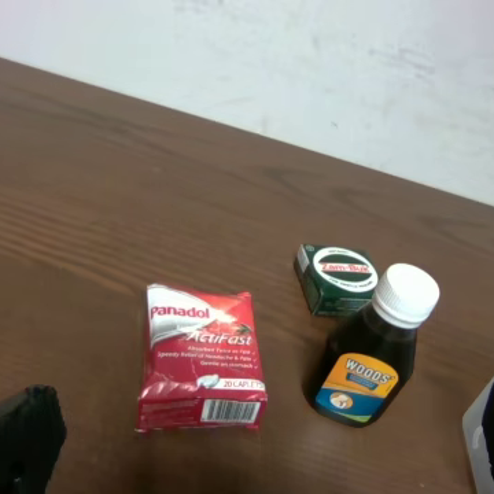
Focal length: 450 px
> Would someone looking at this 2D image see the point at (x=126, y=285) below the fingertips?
no
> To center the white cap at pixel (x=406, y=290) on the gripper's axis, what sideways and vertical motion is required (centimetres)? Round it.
right by 7 centimeters, down by 5 centimeters
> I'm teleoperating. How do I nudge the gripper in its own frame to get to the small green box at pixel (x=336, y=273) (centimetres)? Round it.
right by 6 centimeters, down by 10 centimeters, forward by 24 centimeters
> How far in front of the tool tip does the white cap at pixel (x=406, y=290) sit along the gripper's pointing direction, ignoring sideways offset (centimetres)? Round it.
about 12 centimeters
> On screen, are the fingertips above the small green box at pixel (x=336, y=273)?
no
